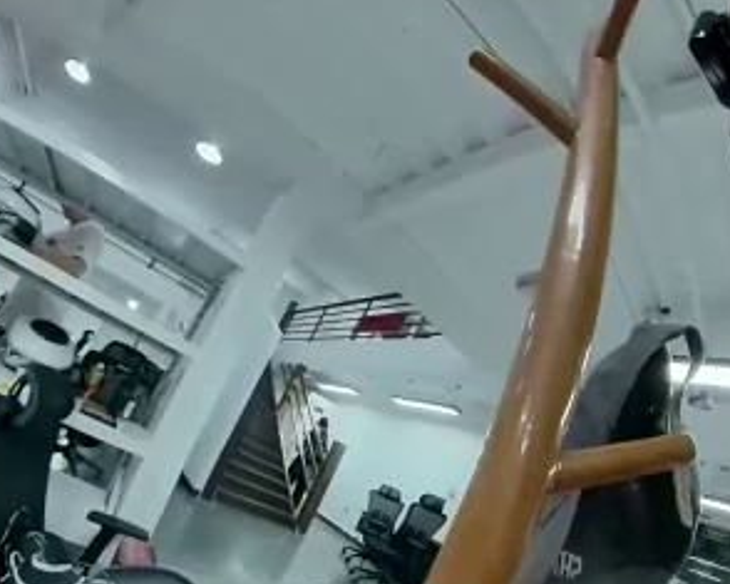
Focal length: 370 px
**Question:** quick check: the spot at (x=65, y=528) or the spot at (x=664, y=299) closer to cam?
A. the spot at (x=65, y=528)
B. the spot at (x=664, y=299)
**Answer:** A

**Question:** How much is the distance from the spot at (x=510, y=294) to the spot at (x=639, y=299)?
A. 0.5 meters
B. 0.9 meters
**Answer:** B

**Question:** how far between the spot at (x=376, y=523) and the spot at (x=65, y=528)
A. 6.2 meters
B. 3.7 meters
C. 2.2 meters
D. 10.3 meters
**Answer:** B

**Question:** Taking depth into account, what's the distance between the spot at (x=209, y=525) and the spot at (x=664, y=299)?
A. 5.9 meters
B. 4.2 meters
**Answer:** B

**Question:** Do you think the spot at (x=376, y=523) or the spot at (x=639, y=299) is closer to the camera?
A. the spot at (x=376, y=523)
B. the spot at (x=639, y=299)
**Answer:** B

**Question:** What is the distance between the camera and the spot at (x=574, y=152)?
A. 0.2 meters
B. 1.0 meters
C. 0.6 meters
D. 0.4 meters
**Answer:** A

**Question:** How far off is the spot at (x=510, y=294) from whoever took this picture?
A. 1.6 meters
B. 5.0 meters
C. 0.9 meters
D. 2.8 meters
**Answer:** D

